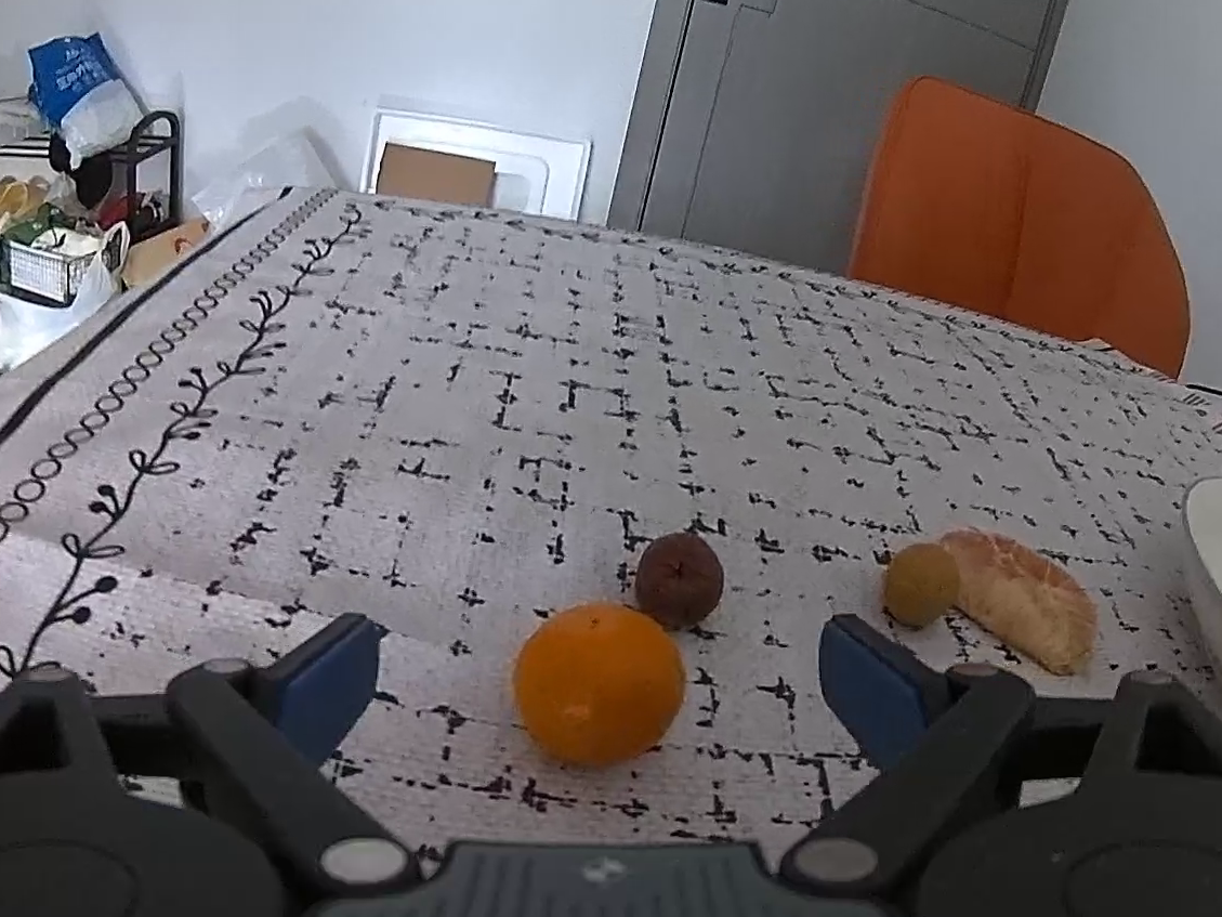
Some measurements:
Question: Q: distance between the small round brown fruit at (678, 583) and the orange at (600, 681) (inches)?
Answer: 2.1

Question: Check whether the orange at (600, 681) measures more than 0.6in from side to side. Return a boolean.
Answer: true

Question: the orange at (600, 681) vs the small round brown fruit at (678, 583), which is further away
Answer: small round brown fruit

